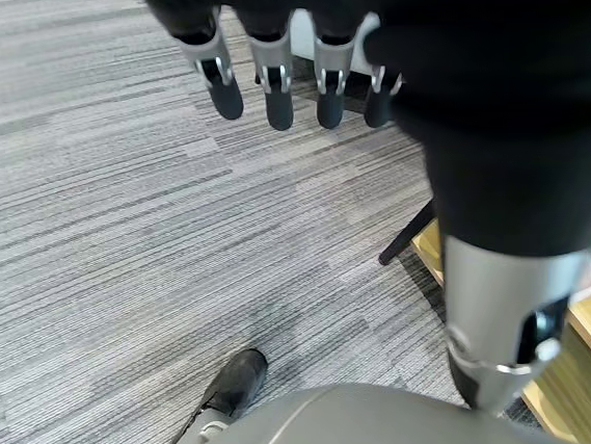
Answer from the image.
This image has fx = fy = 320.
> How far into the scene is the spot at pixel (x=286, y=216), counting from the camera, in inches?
Roughly 27.5 inches
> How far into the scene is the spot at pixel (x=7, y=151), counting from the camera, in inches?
Roughly 26.8 inches
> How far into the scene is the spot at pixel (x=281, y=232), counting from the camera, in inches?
Roughly 26.7 inches
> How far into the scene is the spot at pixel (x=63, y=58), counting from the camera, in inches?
Roughly 32.2 inches
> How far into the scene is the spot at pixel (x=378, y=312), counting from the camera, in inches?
Roughly 24.8 inches
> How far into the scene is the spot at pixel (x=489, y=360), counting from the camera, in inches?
Roughly 2.7 inches
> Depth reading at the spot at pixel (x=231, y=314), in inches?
Roughly 23.2 inches
